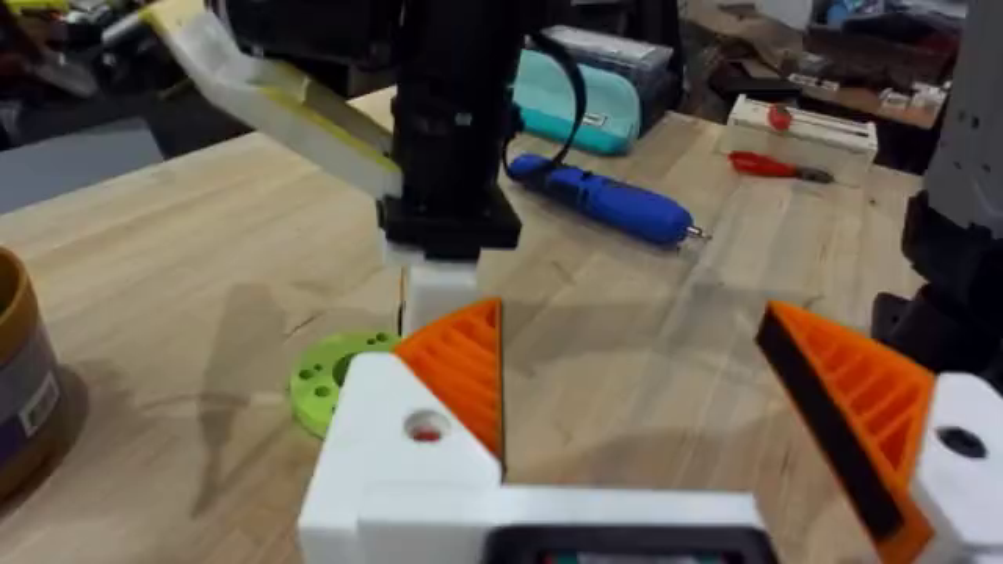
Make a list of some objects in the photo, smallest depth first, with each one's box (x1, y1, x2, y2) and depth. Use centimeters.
green plastic ring: [288, 332, 400, 439]; 35.2 cm
blue electric screwdriver: [509, 154, 710, 246]; 55.6 cm
white box: [718, 96, 879, 186]; 73.4 cm
red pliers: [729, 152, 834, 183]; 74.6 cm
teal case: [514, 50, 641, 155]; 77.2 cm
clear plastic box: [545, 25, 680, 133]; 79.2 cm

